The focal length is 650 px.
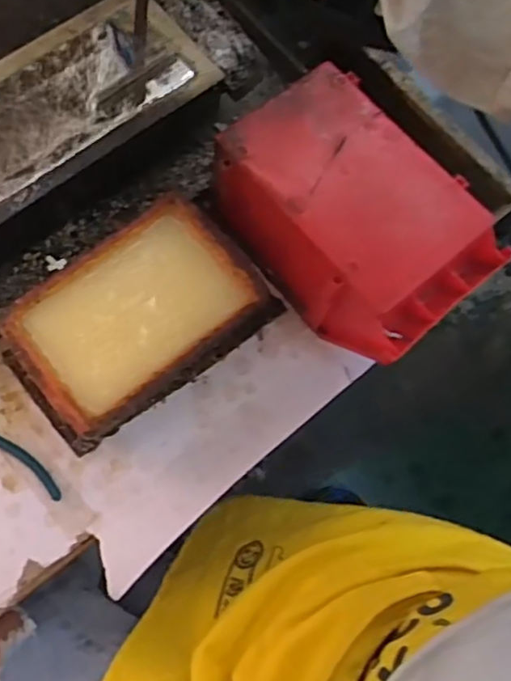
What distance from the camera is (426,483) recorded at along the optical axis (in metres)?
1.502

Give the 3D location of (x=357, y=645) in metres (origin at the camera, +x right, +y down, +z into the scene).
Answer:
(0.074, 0.222, 0.492)

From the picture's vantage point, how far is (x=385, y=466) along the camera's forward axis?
1.496 meters

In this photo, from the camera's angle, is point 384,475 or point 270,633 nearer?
point 270,633

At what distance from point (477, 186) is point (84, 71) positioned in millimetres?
407

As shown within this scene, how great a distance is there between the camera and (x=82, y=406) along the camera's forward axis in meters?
0.520

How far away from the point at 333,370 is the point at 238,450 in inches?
4.78

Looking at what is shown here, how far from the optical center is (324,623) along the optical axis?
0.523 metres

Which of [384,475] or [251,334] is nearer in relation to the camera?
[251,334]

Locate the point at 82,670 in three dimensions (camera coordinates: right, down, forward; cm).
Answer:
(-15.1, 28.6, 56.8)

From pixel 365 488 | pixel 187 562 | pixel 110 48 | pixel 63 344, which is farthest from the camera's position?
pixel 365 488

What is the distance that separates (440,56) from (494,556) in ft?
1.258

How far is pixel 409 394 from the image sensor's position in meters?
1.522

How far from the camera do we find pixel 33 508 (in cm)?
55.4

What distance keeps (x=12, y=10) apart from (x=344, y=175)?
1.389 ft

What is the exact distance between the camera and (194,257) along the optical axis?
0.572 meters

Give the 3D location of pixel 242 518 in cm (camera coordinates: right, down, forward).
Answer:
(-1.4, 18.2, 67.5)

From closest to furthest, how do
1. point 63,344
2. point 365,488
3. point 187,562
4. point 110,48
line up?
point 63,344, point 110,48, point 187,562, point 365,488

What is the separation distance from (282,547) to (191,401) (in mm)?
159

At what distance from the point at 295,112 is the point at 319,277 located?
14.8 cm

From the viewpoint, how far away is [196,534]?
68.7 cm

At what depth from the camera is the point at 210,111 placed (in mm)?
643

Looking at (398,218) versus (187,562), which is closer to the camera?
(398,218)
